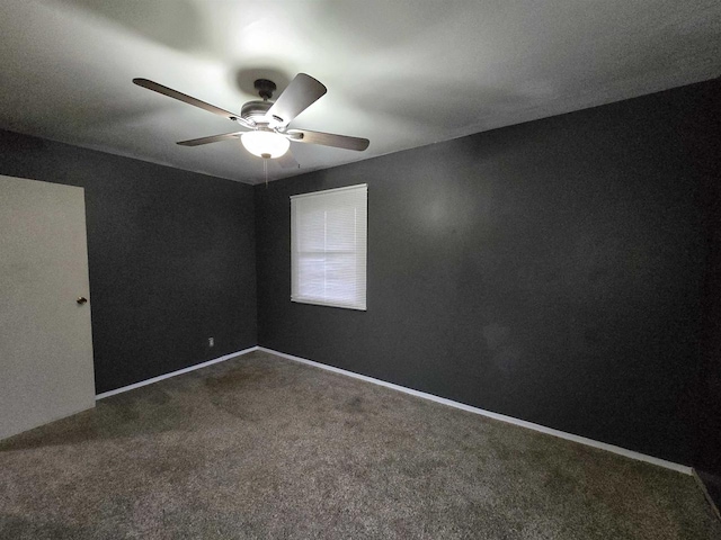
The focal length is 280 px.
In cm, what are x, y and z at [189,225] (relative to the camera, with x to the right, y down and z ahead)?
(-207, -54, 345)

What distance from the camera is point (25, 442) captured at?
2078 millimetres

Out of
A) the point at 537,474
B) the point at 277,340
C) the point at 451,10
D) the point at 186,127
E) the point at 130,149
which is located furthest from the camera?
the point at 277,340

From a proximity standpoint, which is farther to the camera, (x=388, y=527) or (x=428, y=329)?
(x=428, y=329)

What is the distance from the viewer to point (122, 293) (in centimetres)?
294

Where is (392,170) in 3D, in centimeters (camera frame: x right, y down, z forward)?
(33, -102, 291)

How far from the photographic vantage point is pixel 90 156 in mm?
2717

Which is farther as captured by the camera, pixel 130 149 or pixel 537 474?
pixel 130 149

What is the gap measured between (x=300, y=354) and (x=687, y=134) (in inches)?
156

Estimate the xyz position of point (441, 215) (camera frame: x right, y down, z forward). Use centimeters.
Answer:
(75, -51, 264)

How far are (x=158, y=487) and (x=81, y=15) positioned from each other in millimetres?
2410

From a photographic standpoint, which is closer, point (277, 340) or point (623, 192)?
point (623, 192)

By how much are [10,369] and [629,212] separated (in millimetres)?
4589

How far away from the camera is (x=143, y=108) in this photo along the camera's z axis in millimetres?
1979

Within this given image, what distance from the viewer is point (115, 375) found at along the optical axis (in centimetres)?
288

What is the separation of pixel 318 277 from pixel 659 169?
10.0ft

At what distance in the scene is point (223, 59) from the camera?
149 cm

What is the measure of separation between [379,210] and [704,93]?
231 centimetres

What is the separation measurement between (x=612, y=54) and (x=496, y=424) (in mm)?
2523

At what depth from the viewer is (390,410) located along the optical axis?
255cm

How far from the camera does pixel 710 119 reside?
5.52 feet

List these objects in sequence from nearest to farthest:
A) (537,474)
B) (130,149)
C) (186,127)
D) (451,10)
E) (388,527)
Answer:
(451,10) < (388,527) < (537,474) < (186,127) < (130,149)

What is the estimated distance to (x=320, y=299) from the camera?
3.50 metres
